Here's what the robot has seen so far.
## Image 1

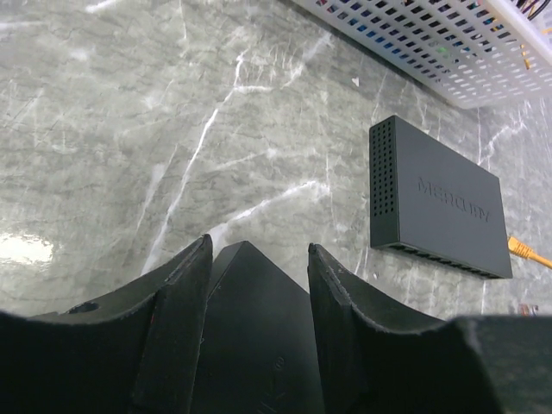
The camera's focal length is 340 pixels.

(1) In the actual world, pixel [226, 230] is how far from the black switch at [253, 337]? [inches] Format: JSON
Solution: {"result_in": 2.3}
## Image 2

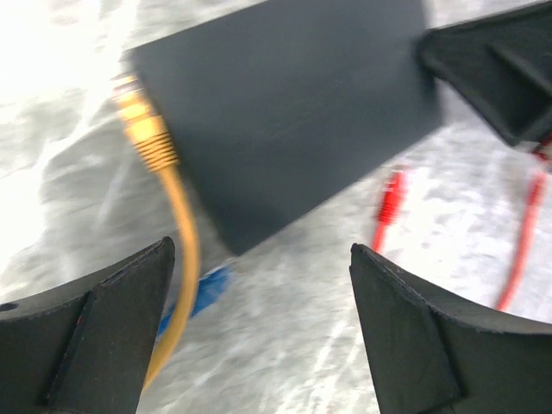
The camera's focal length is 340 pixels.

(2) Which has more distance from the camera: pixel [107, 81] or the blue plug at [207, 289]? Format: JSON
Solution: {"result": "blue plug at [207, 289]"}
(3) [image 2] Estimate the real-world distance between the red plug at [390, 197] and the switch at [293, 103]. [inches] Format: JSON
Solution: {"result_in": 4.3}
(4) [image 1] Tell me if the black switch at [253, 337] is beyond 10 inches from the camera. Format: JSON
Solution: {"result": false}
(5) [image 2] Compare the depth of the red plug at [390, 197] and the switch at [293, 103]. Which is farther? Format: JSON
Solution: {"result": "red plug"}
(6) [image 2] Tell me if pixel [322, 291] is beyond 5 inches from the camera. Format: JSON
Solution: {"result": true}
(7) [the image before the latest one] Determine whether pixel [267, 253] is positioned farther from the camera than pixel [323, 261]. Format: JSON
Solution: {"result": true}
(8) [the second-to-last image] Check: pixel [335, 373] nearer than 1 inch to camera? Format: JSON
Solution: {"result": false}
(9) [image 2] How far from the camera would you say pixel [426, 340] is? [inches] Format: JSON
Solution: {"result_in": 3.0}
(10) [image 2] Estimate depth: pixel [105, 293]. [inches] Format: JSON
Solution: {"result_in": 3.5}
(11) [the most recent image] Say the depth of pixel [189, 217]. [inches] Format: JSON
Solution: {"result_in": 5.8}
